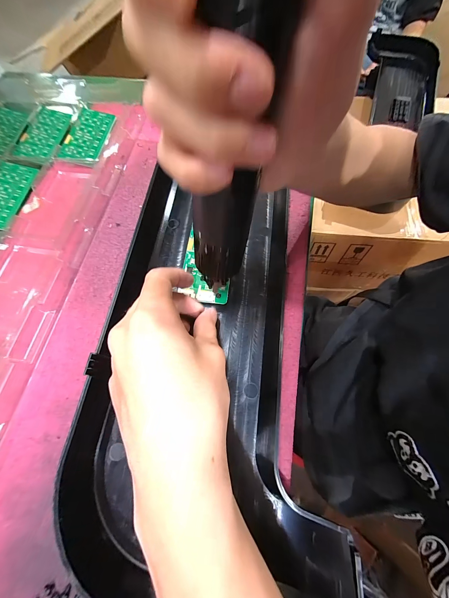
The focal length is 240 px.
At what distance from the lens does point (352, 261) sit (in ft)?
2.064

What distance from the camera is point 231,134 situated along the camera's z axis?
3.37 inches

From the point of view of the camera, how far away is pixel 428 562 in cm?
20.4

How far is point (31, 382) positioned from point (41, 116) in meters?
0.365

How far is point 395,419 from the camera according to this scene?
10.19 inches

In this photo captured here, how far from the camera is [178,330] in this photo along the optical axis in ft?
0.446

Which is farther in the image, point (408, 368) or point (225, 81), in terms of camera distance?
point (408, 368)

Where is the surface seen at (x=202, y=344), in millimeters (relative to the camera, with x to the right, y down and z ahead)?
(-14, 30, 158)

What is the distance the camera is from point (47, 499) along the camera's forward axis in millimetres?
178

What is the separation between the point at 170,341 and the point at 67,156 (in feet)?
1.060

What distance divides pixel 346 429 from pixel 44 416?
1.176ft

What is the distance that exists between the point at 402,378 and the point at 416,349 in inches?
1.40

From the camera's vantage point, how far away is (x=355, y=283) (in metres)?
0.742

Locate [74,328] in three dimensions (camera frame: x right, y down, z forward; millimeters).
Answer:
(-144, 29, 230)

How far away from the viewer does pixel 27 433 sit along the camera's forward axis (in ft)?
0.648

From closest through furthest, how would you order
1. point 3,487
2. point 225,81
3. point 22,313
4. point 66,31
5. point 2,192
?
point 225,81, point 3,487, point 22,313, point 2,192, point 66,31

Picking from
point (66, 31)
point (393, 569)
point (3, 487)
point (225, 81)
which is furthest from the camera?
point (66, 31)

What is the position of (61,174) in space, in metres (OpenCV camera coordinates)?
(-0.212, -0.163, 0.313)

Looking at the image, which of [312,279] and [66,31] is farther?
[66,31]

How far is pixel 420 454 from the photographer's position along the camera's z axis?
22.7 cm

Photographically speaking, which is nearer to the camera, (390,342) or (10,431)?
(10,431)

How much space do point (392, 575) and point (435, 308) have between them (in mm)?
889

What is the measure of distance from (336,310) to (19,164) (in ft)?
1.694
